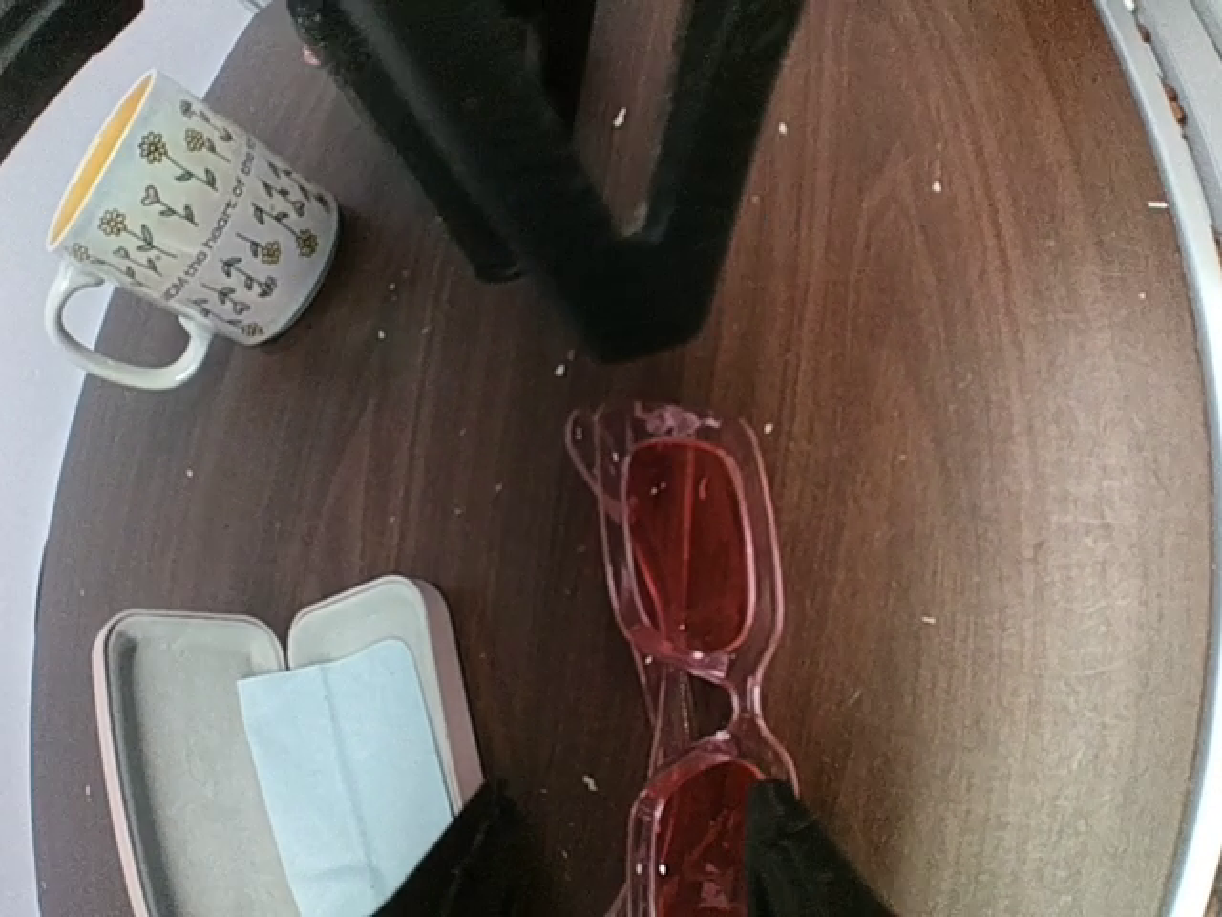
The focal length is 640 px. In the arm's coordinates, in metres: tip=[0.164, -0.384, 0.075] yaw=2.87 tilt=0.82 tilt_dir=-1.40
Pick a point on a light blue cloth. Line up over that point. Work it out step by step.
Light blue cloth: pixel (337, 730)
Where the gripper would land: (739, 761)
Error right in the picture ≈ -0.131 m
Error up in the picture ≈ -0.002 m
Picture right, in the arm's axes = (cos(yaw), sin(yaw)) = (cos(2.87), sin(2.87)) = (-0.963, 0.268)
Picture up, in the arm's axes = (-sin(yaw), cos(yaw)) = (-0.268, -0.963)
Move = error right × picture right + error up × picture up = -0.131 × (-0.963, 0.268) + (-0.002) × (-0.268, -0.963) = (0.127, -0.033) m
New position = tip + move = (0.164, -0.384) + (0.127, -0.033) = (0.291, -0.417) m
Length of the move = √(0.127² + (-0.033)²) = 0.131 m
Lined up before the move (within 0.02 m)? 0.131 ≥ 0.02, so no
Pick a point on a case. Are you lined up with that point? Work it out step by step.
Case: pixel (193, 830)
Where the gripper would land: (739, 761)
Error right in the picture ≈ -0.151 m
Error up in the picture ≈ -0.039 m
Picture right, in the arm's axes = (cos(yaw), sin(yaw)) = (cos(2.87), sin(2.87)) = (-0.963, 0.268)
Picture up, in the arm's axes = (-sin(yaw), cos(yaw)) = (-0.268, -0.963)
Move = error right × picture right + error up × picture up = -0.151 × (-0.963, 0.268) + (-0.039) × (-0.268, -0.963) = (0.156, -0.003) m
New position = tip + move = (0.164, -0.384) + (0.156, -0.003) = (0.320, -0.387) m
Length of the move = √(0.156² + (-0.003)²) = 0.156 m
Lined up (within 0.02 m)? 0.156 ≥ 0.02, so no
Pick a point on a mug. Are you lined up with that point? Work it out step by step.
Mug: pixel (180, 211)
Where the gripper would land: (739, 761)
Error right in the picture ≈ -0.179 m
Error up in the picture ≈ 0.176 m
Picture right, in the arm's axes = (cos(yaw), sin(yaw)) = (cos(2.87), sin(2.87)) = (-0.963, 0.268)
Picture up, in the arm's axes = (-sin(yaw), cos(yaw)) = (-0.268, -0.963)
Move = error right × picture right + error up × picture up = -0.179 × (-0.963, 0.268) + 0.176 × (-0.268, -0.963) = (0.125, -0.217) m
New position = tip + move = (0.164, -0.384) + (0.125, -0.217) = (0.289, -0.601) m
Length of the move = √(0.125² + (-0.217)²) = 0.250 m
Lined up (within 0.02 m)? 0.250 ≥ 0.02, so no
